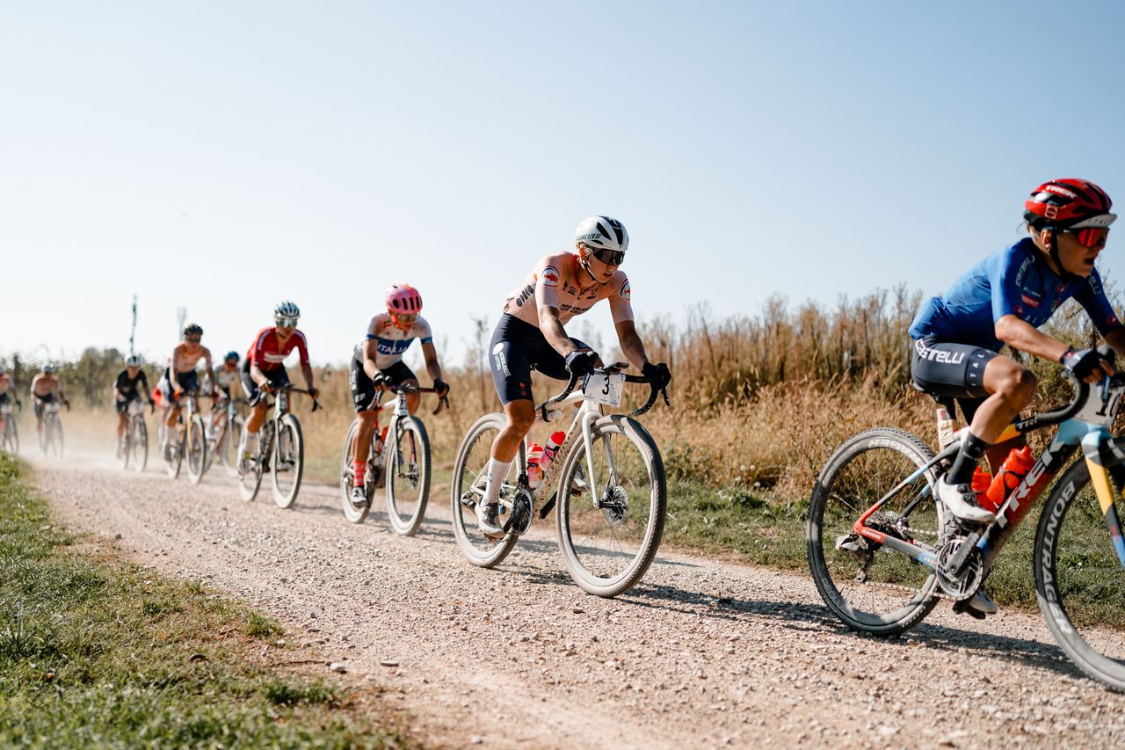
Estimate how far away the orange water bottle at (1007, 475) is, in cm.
417.6
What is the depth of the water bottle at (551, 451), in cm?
624.6
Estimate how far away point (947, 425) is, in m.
4.66
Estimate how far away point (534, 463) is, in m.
6.31
